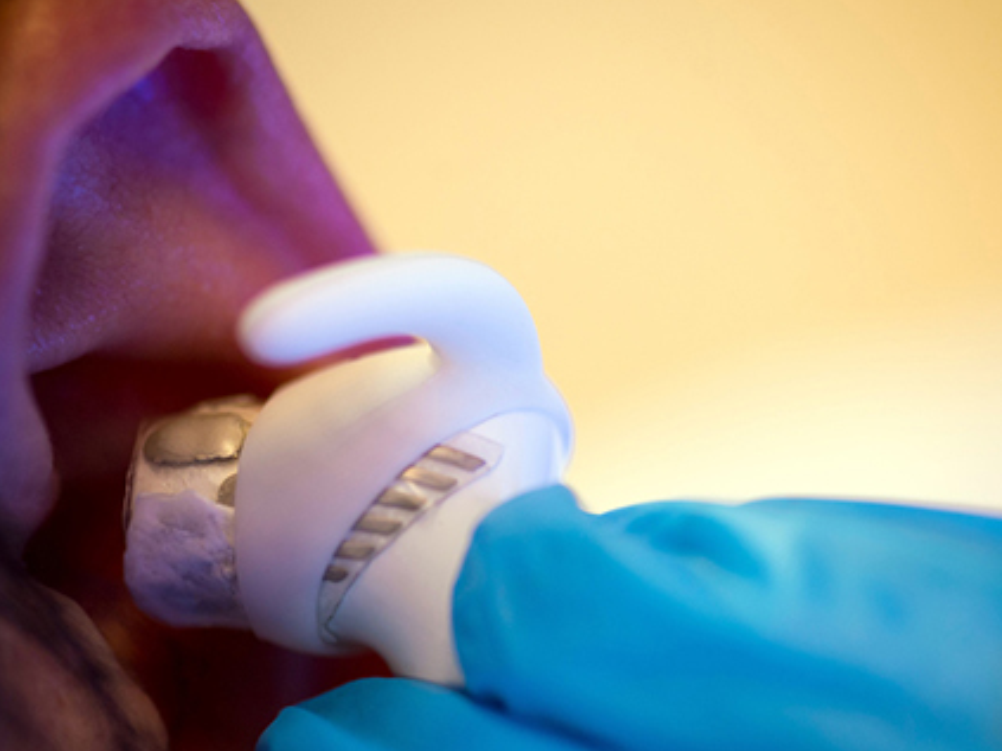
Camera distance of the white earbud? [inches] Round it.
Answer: 2
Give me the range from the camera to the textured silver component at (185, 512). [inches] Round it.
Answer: 2
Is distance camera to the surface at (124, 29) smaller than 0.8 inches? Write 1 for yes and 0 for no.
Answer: 0
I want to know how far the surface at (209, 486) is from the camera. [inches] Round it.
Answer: 2
